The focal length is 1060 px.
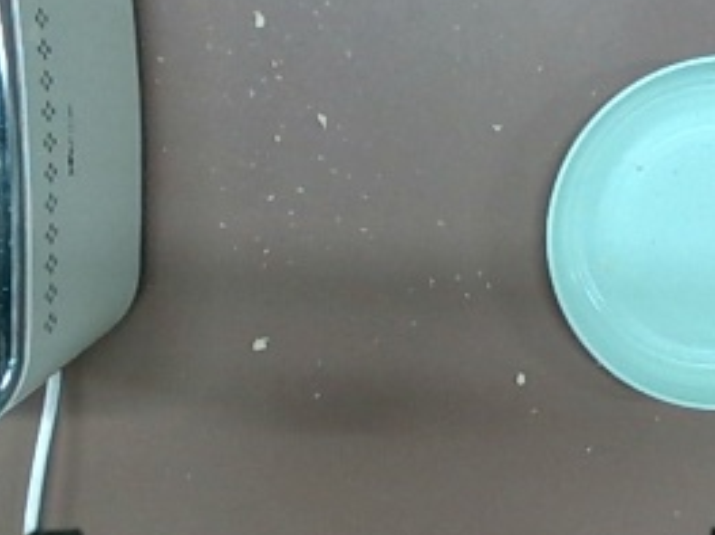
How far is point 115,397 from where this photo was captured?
0.636 m

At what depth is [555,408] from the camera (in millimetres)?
613

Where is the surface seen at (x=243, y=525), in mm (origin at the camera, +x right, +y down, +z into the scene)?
(-65, 149, 646)

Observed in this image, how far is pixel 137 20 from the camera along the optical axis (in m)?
0.588

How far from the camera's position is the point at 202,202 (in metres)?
0.607

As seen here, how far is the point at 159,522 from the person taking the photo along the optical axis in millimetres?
650

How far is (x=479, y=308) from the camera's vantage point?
60.5 centimetres

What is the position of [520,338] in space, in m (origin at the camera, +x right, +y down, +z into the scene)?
(0.094, 0.040, 0.606)

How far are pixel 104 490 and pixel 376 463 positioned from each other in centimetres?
16.0

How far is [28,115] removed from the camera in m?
0.436

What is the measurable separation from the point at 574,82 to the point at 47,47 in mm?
279

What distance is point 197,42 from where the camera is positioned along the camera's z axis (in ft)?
1.929

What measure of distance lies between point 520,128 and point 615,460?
7.95 inches

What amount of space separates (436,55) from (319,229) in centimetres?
11.8

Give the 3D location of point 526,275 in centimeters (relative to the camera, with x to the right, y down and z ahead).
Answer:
(9.7, 0.4, 59.8)

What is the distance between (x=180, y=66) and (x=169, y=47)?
12mm

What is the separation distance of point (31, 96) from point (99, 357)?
0.749 feet

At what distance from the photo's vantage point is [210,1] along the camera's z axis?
583 millimetres
